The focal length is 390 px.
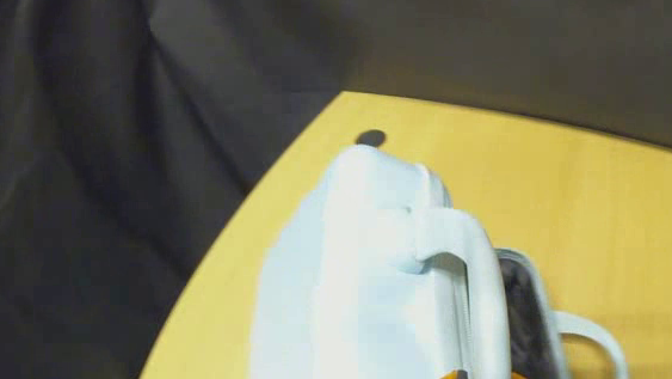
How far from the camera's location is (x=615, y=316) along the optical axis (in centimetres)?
33.6

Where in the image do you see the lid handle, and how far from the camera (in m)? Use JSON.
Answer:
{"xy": [478, 313], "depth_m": 0.127}

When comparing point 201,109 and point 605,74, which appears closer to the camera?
point 605,74

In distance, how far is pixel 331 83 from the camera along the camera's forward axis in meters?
0.771

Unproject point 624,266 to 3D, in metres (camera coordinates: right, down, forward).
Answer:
(0.367, 0.112, 0.379)

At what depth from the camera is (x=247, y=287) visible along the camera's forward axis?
50.9cm

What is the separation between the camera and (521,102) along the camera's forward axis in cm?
58.2

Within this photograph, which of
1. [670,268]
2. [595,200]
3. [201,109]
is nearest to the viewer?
[670,268]

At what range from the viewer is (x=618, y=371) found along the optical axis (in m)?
0.274

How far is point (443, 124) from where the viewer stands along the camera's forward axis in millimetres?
672

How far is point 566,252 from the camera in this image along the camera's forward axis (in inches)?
16.70

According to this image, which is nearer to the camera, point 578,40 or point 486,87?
point 578,40

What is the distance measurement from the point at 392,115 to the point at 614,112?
408 millimetres

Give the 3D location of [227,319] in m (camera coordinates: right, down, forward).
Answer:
(-0.160, 0.185, 0.478)

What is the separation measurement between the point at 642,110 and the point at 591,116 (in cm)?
9.2

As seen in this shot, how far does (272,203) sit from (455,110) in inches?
15.25

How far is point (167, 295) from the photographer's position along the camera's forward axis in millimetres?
988

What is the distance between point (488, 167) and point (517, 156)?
2.32 inches
